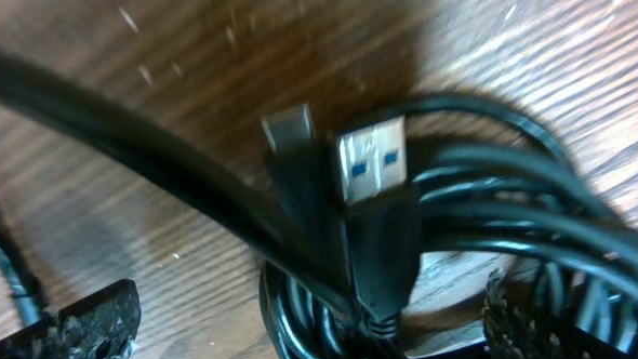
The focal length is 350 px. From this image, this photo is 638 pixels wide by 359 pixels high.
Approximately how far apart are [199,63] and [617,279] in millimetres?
106

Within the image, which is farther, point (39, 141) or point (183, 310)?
point (183, 310)

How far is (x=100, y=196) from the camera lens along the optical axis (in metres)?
0.090

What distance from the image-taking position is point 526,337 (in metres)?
0.078

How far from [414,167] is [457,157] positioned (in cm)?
1.0

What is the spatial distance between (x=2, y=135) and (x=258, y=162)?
0.059 metres

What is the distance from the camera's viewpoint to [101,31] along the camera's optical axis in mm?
70

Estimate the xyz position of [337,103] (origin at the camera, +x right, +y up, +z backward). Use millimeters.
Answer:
(4, 17, -79)

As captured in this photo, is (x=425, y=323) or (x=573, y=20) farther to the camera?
(x=425, y=323)

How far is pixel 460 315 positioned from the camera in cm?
12.1

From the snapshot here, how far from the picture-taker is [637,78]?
0.079 m

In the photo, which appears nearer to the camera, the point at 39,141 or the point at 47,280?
the point at 39,141

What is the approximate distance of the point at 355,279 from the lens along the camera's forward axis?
0.213 feet

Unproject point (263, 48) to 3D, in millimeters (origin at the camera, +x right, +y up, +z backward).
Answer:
(-11, 27, -72)

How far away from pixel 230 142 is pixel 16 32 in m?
0.046

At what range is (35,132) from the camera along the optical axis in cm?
8.0

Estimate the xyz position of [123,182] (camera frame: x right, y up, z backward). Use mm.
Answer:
(-49, -1, -88)

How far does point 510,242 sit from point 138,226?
94 mm

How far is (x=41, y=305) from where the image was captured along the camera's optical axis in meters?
0.106

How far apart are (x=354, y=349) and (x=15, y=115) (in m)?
0.106

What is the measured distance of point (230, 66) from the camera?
74 millimetres
